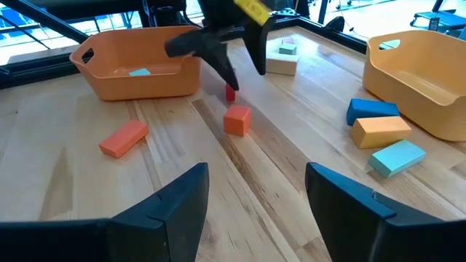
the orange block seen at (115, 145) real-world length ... 6.2 cm
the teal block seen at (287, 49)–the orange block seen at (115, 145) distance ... 37.1 cm
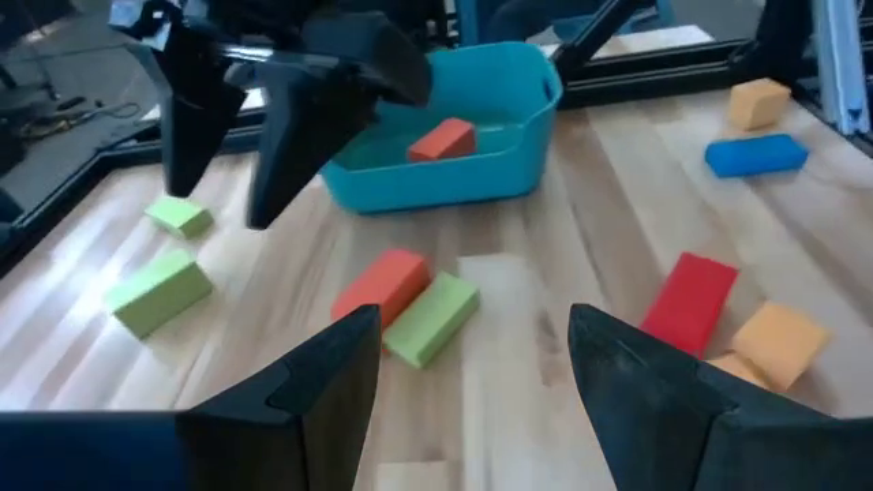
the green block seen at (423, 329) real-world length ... 6.3 cm
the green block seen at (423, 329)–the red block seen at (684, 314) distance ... 14.0 cm
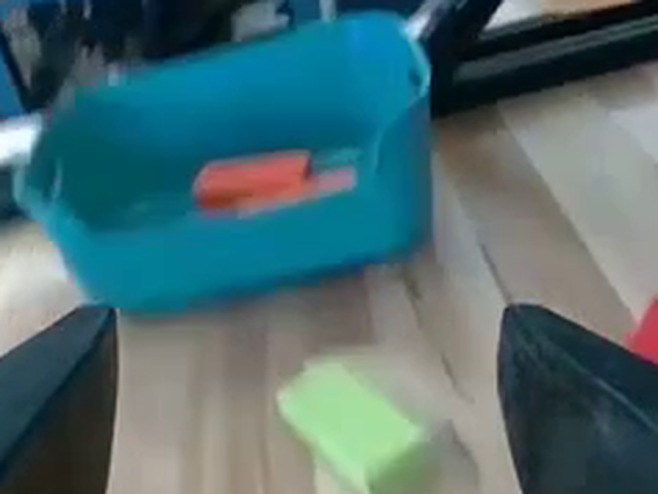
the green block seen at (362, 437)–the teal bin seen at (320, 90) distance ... 24.6 cm
